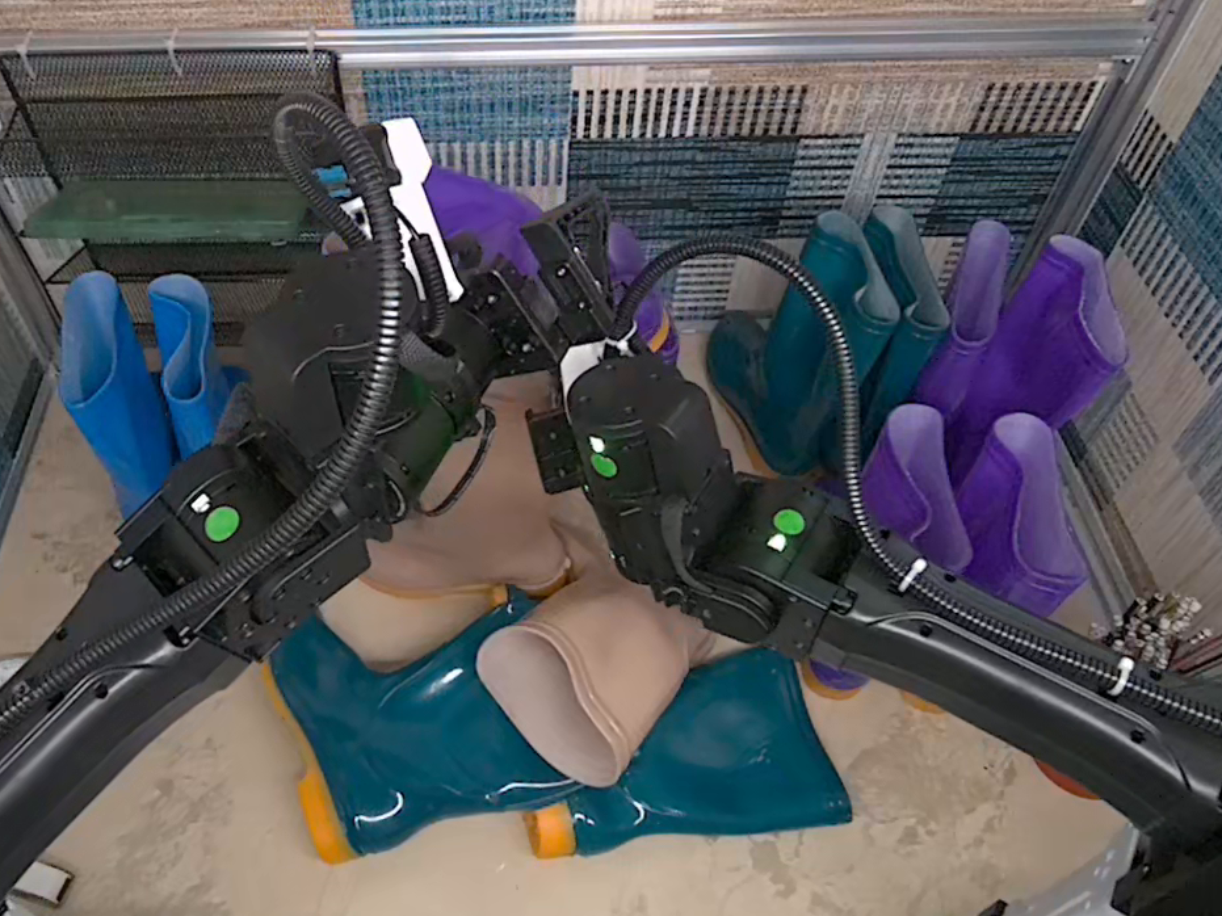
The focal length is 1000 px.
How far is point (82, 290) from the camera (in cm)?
93.0
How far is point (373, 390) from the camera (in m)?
0.338
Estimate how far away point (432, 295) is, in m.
0.504
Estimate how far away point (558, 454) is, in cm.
63.3
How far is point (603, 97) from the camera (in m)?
1.035
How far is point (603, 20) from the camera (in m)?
0.965
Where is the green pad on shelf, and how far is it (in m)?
(75, 210), 0.997 m
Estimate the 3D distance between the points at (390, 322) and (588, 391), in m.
0.203
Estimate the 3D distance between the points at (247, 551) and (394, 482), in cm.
7.1
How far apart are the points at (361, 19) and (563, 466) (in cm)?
55.2
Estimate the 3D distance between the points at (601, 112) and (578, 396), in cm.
62.8
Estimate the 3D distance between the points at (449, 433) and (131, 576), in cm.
15.2
